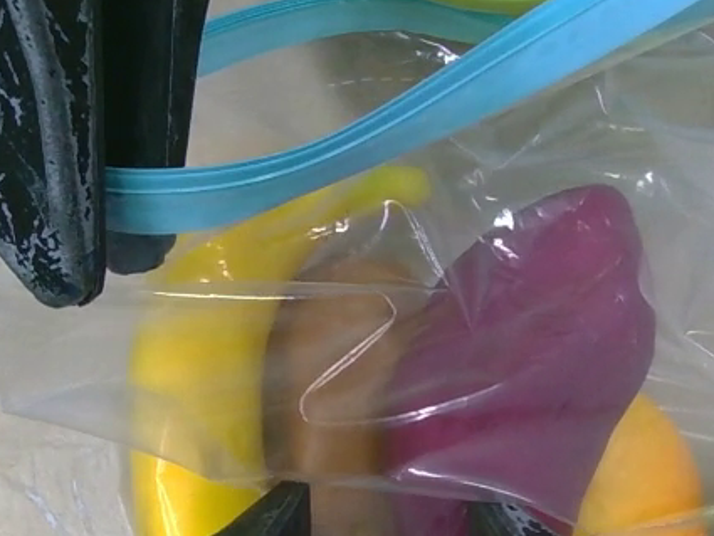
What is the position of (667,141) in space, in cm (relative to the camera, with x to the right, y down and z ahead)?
(10.1, -4.1, 23.5)

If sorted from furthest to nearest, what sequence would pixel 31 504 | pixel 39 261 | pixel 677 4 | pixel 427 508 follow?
pixel 31 504
pixel 427 508
pixel 677 4
pixel 39 261

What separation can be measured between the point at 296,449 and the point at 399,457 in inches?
0.94

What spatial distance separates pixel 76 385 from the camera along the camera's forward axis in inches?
9.93

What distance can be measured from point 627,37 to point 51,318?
0.208 m

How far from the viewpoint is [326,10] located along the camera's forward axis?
7.11 inches

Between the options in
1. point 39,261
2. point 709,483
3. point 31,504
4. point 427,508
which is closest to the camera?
point 39,261

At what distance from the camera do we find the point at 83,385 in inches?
9.91

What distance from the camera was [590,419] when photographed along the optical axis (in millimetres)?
165

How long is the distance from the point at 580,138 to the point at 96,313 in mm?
171

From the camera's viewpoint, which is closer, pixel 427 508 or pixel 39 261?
pixel 39 261

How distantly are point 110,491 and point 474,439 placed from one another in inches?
5.73

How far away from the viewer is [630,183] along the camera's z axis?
23.3cm

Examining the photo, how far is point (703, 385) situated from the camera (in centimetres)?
22.2

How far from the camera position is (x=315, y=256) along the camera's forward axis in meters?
0.192

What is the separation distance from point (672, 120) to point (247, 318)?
6.04 inches

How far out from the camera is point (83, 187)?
0.106 meters

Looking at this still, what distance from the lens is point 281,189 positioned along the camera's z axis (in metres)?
0.123

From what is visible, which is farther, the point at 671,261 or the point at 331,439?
the point at 671,261

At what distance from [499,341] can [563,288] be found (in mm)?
20

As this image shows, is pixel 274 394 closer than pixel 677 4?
No

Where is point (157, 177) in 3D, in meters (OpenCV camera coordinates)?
(-0.031, -0.014, 0.117)

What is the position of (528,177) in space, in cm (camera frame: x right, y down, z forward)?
(5.5, -2.9, 23.3)
